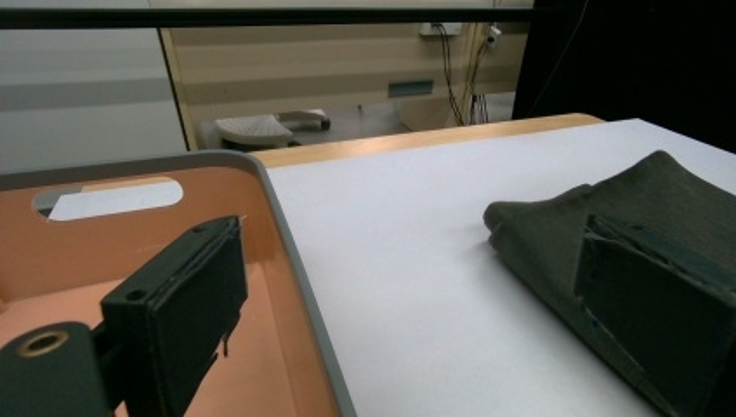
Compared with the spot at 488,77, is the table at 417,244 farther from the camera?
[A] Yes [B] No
B
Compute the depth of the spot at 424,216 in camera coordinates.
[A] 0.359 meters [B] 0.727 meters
A
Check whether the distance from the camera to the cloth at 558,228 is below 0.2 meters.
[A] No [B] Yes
A
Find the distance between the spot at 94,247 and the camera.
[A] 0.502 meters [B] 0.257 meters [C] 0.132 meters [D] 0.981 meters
B
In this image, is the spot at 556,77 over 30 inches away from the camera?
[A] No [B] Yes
B
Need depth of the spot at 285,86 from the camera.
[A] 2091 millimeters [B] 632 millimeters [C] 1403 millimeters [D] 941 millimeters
C
